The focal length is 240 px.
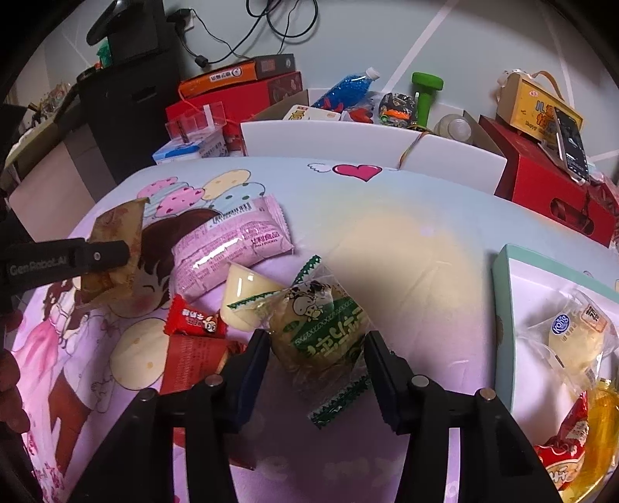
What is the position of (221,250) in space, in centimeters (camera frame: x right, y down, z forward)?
(-6.3, -1.5, 15.4)

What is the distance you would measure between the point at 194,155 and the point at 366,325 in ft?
1.480

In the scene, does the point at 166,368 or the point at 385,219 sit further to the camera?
the point at 385,219

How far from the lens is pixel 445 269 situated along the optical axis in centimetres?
16.7

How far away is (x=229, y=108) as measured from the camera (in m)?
0.401

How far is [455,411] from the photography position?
0.061 m

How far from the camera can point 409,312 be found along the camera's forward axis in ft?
0.487

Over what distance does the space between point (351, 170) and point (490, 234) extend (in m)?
0.169

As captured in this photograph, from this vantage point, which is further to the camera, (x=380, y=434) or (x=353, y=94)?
(x=353, y=94)

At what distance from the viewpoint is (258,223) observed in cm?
16.1

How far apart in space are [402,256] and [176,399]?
0.565 feet

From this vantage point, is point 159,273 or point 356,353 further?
point 159,273

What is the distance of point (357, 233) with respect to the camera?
194mm

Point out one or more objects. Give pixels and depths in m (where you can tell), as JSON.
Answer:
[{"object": "yellow jelly cup", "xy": [248, 294]}, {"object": "teal-rimmed white tray", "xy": [503, 310], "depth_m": 0.124}, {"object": "flat red packet", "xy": [194, 360], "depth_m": 0.116}, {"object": "green dumbbell", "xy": [426, 93], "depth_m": 0.375}, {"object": "pink packet", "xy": [232, 248], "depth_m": 0.155}, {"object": "small red packet", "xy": [195, 319], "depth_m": 0.139}]

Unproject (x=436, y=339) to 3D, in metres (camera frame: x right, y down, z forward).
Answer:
(0.079, 0.043, 0.135)

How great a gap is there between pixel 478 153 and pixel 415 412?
0.324m

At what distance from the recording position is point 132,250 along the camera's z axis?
14.5cm

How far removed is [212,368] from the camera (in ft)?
0.375
